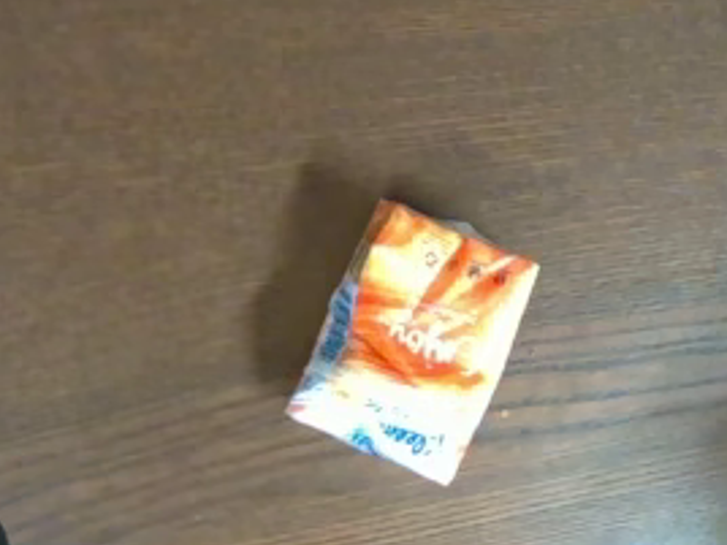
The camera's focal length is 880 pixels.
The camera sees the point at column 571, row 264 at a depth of 29.7 cm.
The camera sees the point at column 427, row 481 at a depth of 29.6 cm.
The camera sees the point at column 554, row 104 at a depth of 29.3 cm.
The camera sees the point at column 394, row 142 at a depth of 28.7 cm.
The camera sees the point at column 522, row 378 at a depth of 29.8 cm.
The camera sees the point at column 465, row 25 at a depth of 28.7 cm.
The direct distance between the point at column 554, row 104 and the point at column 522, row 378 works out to 9.4 cm.
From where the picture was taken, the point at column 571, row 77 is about 29.3 cm away.
